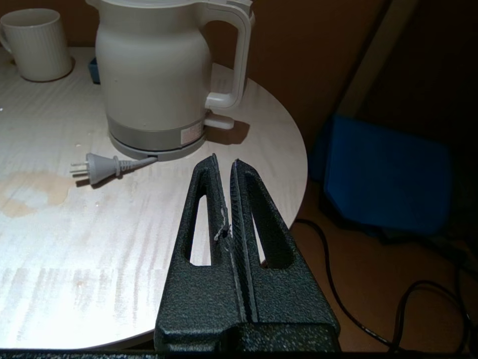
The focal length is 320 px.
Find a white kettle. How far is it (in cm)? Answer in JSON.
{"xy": [152, 48], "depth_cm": 30.9}
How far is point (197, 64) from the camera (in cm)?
34.2
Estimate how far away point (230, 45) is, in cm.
69.7
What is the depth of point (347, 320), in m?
0.560
